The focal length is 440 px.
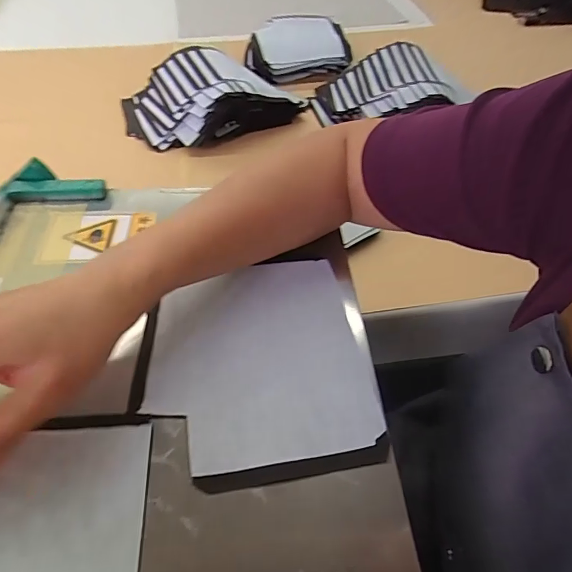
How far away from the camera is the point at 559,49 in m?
1.054

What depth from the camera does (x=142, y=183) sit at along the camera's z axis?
2.357ft

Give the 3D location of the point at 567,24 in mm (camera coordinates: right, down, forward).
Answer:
(686, -636, 1063)

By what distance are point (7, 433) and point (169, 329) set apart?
11.4cm

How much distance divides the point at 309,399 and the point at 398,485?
2.77 inches

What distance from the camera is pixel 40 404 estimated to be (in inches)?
8.23

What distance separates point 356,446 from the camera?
0.843 feet

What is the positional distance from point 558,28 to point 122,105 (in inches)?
40.76

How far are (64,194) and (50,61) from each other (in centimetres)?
61.6

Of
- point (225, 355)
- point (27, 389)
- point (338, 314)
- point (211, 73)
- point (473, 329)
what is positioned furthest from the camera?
point (211, 73)

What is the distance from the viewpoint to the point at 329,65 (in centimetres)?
85.5

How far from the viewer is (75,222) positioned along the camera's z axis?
36.8cm

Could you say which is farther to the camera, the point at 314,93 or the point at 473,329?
the point at 314,93

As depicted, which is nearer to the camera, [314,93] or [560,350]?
[560,350]

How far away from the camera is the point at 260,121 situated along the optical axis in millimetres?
725

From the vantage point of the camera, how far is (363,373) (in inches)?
11.51

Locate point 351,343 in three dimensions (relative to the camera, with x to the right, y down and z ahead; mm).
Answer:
(46, 41, 308)

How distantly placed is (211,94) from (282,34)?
12.84 inches

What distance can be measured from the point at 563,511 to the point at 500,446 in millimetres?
49

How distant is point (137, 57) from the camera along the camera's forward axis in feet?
2.851

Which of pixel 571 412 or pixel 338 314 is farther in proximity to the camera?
pixel 338 314

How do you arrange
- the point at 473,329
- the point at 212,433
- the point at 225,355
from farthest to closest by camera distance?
the point at 473,329
the point at 225,355
the point at 212,433

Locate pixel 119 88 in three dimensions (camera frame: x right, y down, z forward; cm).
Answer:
(-30.6, -36.2, 80.6)
